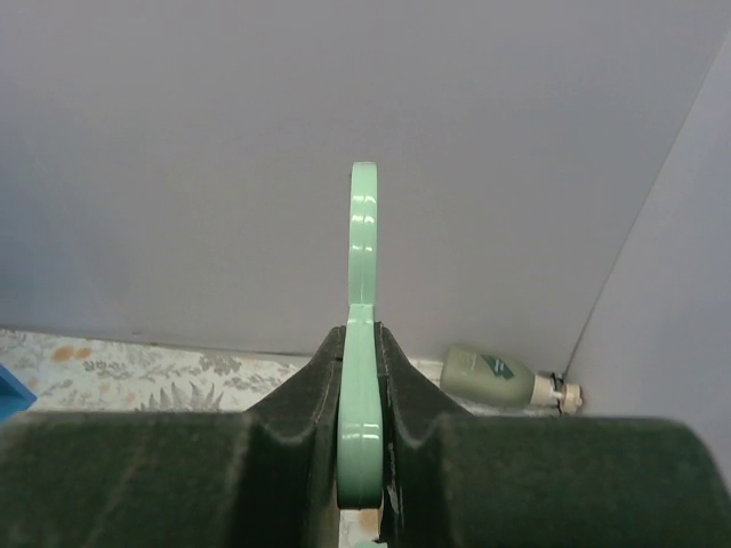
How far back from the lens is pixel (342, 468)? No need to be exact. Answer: That's 9 cm.
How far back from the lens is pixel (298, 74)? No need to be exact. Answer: That's 49 cm.
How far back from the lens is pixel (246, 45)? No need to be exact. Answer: That's 47 cm.
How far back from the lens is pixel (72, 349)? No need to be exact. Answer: That's 84 cm.
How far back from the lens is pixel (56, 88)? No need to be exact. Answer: That's 53 cm.
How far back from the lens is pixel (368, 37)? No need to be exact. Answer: That's 45 cm.
